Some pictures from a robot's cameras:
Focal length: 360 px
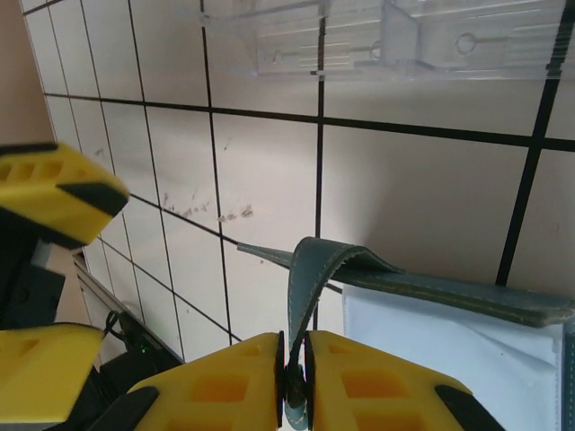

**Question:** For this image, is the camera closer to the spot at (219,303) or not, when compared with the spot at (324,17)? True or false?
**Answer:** false

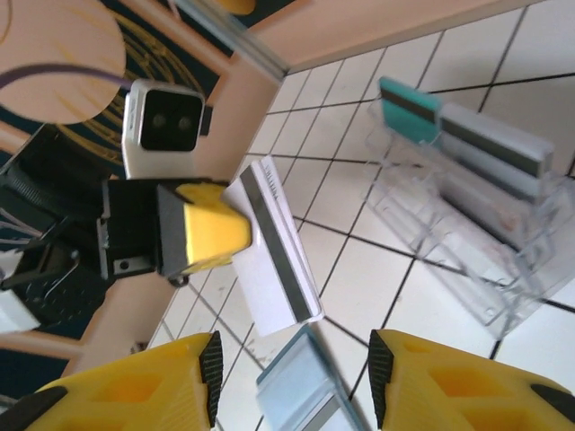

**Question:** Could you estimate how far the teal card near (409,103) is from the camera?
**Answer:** about 29.7cm

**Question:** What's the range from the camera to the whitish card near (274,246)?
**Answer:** about 18.5cm

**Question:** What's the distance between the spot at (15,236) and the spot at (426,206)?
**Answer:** about 70.6cm

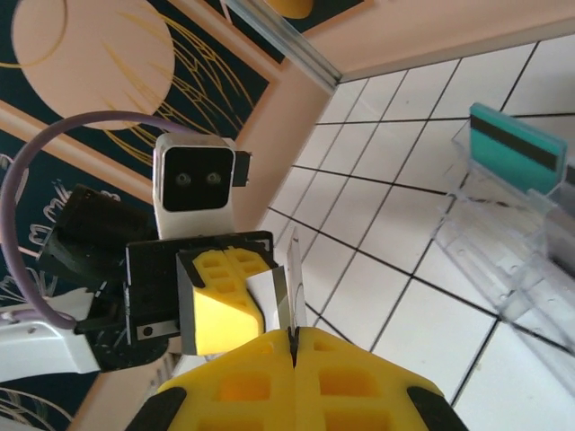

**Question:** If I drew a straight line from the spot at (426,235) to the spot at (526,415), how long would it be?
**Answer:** about 18.8cm

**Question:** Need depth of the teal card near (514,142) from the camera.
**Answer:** about 24.0cm

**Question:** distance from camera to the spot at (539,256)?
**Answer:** about 29.4cm

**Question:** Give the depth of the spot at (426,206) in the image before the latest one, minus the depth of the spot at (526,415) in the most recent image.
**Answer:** 11.7cm

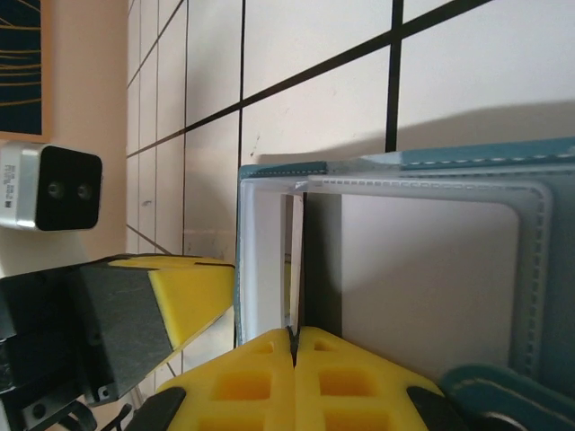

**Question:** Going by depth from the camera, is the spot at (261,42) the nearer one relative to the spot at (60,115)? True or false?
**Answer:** true

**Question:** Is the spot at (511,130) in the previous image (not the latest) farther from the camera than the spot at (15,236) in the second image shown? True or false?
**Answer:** false

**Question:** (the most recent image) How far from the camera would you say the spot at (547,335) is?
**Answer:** about 5.9cm

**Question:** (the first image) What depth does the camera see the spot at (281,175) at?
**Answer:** about 22.5cm

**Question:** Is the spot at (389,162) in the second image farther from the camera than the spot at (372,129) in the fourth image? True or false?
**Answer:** true

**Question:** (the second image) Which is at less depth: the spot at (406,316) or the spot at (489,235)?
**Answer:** the spot at (489,235)

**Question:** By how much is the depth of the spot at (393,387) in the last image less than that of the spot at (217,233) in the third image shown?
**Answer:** 17.5cm

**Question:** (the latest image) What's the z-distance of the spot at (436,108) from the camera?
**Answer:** about 8.4cm

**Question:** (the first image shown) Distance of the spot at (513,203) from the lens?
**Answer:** about 13.9cm

